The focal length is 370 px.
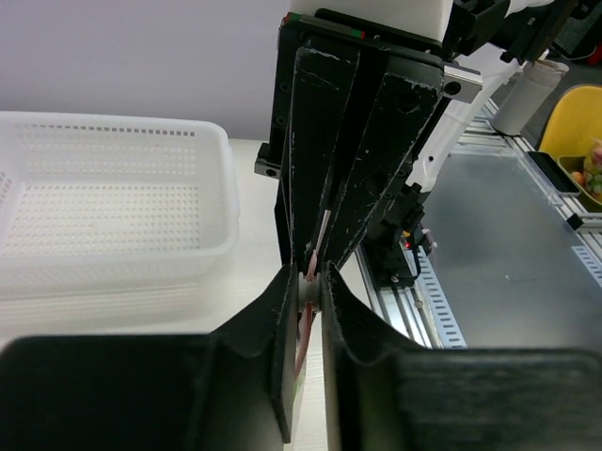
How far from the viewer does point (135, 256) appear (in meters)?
0.415

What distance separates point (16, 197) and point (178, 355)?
0.667 m

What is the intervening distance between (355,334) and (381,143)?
0.083 metres

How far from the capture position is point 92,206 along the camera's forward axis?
1.866ft

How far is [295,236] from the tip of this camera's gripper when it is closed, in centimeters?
1.6

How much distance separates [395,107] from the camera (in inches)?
5.12

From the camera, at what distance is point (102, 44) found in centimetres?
61.4

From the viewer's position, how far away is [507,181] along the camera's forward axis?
2.773ft

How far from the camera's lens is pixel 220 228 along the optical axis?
1.716 ft

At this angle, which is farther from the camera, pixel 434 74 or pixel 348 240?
pixel 348 240

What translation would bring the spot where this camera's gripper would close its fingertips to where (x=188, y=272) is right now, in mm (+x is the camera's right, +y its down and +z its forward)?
(-157, 43, 339)

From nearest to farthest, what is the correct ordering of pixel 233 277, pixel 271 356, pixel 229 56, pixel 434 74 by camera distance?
pixel 271 356 → pixel 434 74 → pixel 233 277 → pixel 229 56

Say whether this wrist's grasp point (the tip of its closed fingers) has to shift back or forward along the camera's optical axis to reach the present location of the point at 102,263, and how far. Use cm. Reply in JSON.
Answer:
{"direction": "forward", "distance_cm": 25.7}

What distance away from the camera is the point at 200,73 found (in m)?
0.679

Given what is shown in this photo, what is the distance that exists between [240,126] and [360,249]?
1.224ft

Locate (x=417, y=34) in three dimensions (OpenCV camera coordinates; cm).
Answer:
(4.1, -7.1, 13.5)

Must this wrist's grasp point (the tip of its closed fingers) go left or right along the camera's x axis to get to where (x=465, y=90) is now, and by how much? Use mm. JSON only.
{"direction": "right", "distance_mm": 61}

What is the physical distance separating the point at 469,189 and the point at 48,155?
791 mm

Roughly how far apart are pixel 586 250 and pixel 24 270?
94.3cm

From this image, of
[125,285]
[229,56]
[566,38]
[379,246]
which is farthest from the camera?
[566,38]

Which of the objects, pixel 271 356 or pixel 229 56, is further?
pixel 229 56

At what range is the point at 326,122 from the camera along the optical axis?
0.137 meters

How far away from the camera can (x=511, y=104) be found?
3.094ft

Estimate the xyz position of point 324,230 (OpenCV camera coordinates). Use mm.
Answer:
(8, 2, 154)

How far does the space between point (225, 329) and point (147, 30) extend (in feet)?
2.224

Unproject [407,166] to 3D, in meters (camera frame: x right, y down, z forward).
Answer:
(0.048, -0.028, 0.173)

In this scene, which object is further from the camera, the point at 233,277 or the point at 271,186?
the point at 271,186
